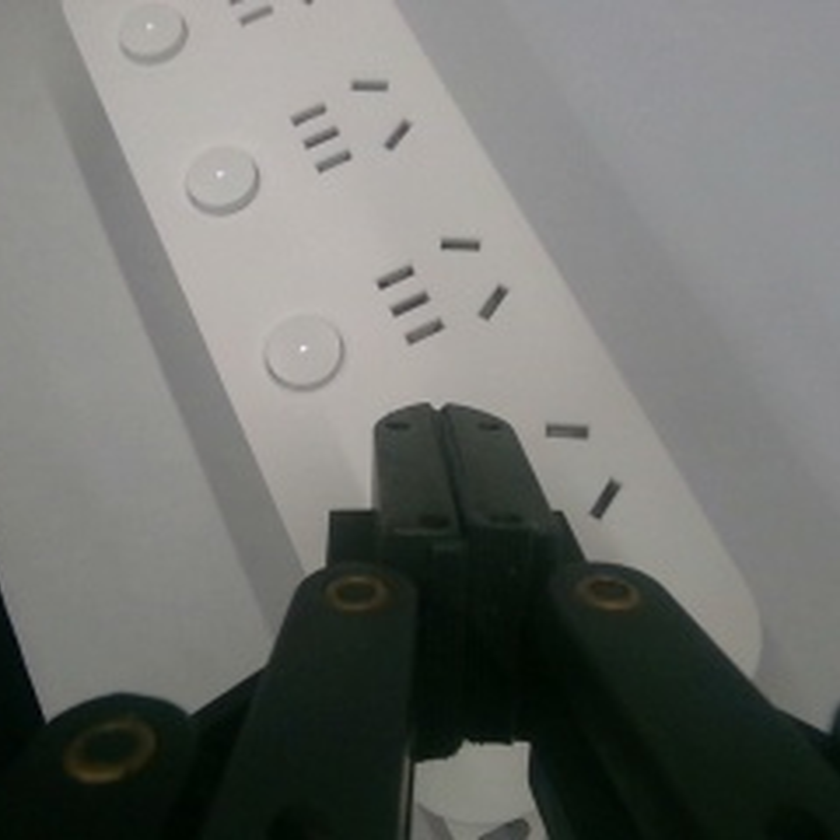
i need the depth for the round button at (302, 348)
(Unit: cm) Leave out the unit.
14.4
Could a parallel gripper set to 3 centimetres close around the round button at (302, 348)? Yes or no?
yes
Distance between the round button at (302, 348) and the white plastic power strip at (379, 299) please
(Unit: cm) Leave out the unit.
1.8
